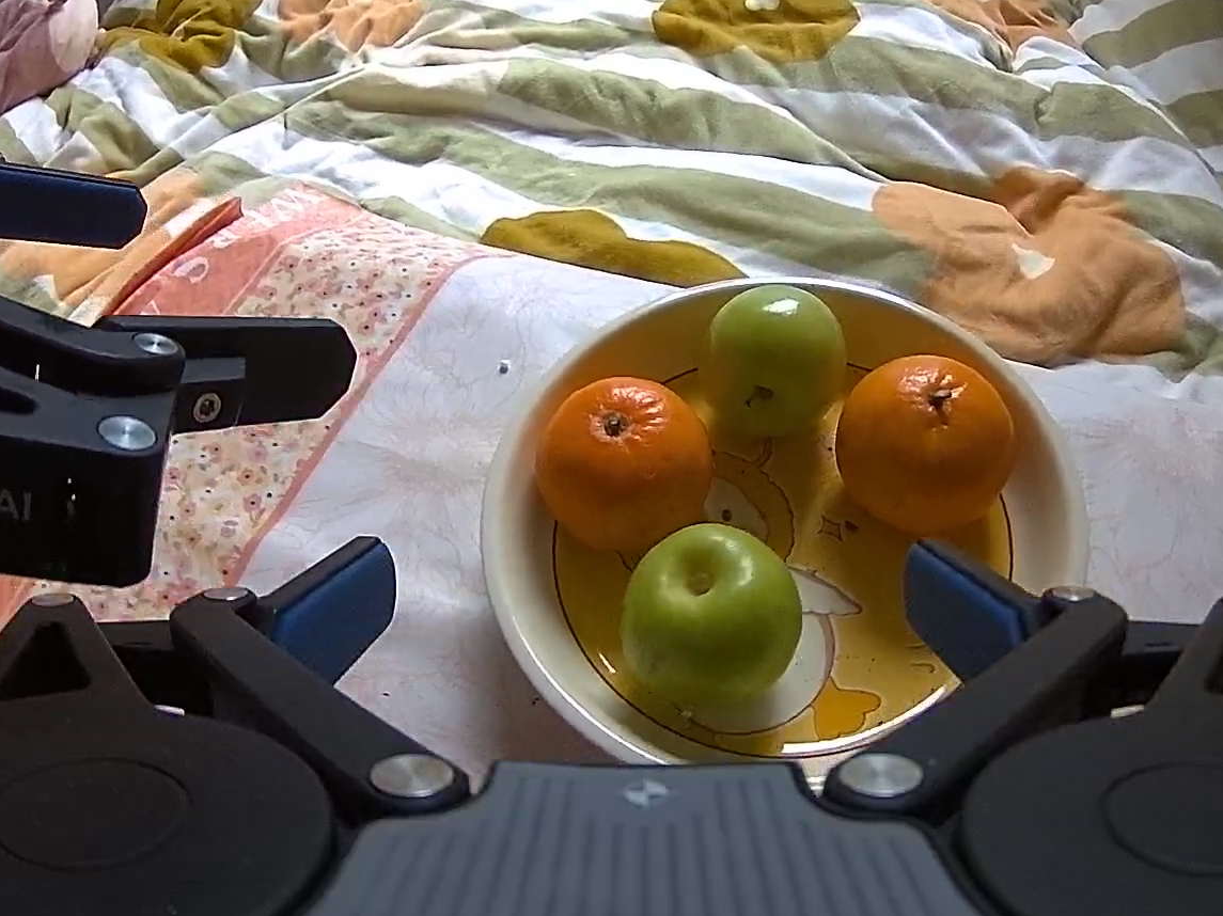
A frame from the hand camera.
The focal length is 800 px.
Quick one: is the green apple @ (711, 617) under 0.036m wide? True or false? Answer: False.
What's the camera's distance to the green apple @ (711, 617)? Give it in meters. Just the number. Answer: 0.204
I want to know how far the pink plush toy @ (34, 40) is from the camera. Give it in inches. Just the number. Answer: 31.2
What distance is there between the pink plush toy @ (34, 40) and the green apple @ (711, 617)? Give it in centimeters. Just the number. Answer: 114.9
